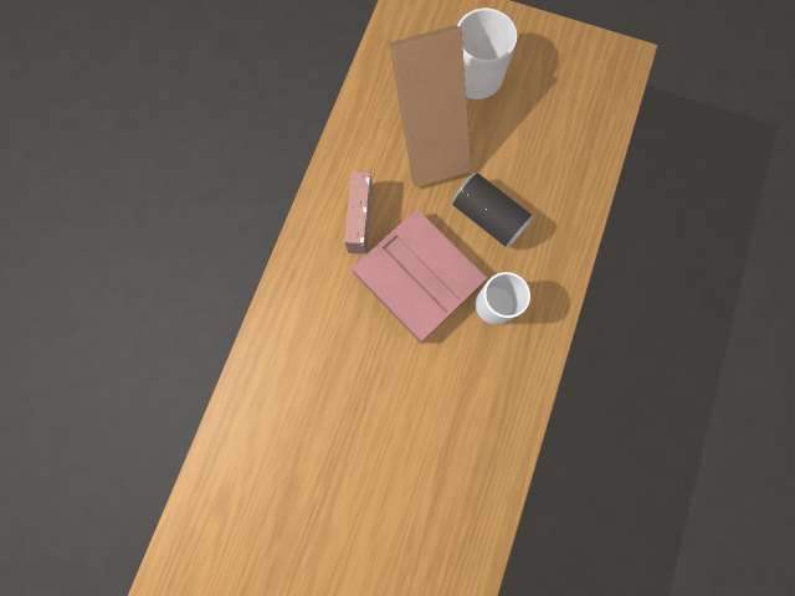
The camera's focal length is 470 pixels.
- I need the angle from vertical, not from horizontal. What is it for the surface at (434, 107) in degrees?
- 36 degrees.
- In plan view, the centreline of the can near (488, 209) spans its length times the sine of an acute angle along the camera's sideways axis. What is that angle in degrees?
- 48 degrees.
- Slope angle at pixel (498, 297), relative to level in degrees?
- 0 degrees.
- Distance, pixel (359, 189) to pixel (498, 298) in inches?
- 11.4 inches.
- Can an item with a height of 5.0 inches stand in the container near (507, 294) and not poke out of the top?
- No.
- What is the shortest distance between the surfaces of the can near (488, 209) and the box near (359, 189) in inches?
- 5.4 inches.
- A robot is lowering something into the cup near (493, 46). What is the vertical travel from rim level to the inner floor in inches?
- 3.7 inches.
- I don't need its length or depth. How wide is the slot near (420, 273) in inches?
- 1.2 inches.
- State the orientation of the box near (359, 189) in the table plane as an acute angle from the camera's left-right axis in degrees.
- 86 degrees.
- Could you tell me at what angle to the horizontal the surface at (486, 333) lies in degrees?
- 0 degrees.
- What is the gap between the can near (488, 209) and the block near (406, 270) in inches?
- 2.0 inches.
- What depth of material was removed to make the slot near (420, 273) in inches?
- 0.2 inches.
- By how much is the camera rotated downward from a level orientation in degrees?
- 79 degrees.
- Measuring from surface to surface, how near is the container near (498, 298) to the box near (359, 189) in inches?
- 7.8 inches.
